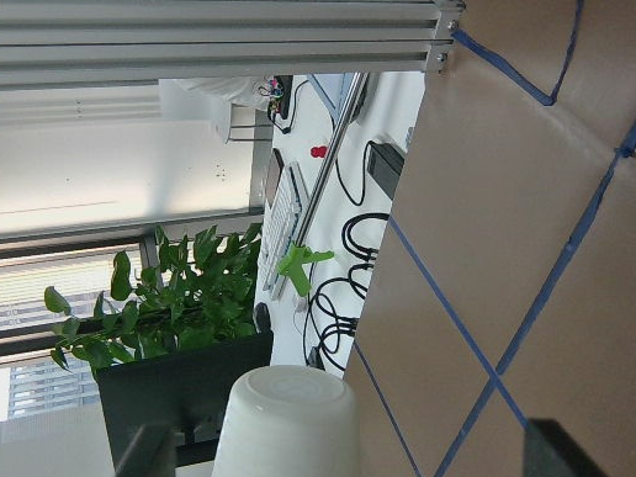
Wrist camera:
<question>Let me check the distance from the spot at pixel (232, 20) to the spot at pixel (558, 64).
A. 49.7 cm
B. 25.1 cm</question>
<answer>B. 25.1 cm</answer>
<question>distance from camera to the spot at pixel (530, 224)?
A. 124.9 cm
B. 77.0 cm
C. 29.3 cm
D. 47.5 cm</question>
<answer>D. 47.5 cm</answer>
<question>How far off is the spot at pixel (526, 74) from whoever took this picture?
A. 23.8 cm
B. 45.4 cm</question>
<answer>B. 45.4 cm</answer>
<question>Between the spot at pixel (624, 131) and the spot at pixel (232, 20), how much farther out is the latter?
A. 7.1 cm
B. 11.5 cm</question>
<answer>A. 7.1 cm</answer>
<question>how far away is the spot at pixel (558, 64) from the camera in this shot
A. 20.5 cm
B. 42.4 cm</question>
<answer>B. 42.4 cm</answer>
